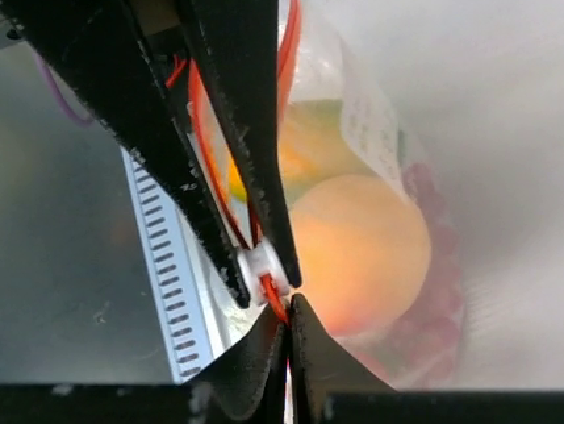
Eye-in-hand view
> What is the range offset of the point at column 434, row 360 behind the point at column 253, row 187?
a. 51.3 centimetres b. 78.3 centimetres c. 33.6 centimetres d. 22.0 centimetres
d.
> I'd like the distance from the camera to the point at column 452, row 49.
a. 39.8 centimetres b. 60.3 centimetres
a.
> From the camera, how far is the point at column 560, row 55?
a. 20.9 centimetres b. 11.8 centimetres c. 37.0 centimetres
c.
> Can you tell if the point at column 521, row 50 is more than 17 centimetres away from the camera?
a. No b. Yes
b.
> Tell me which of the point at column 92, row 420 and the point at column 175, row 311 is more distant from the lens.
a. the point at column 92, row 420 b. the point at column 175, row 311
b.
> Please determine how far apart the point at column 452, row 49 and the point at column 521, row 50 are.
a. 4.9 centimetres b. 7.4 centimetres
a.
